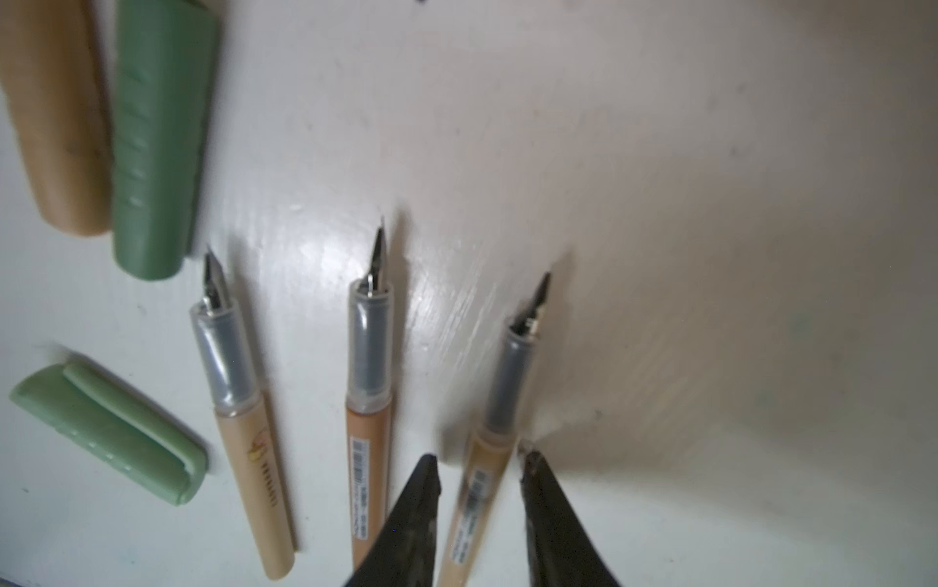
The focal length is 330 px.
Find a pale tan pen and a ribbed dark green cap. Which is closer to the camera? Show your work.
Pale tan pen: at (493, 435), depth ≈ 9.0 cm
Ribbed dark green cap: at (167, 31), depth ≈ 5.7 cm
Depths: 5.7 < 9.0
Closer to the camera: ribbed dark green cap
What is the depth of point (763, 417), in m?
0.08
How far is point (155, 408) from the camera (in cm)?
11.0
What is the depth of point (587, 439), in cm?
9.2
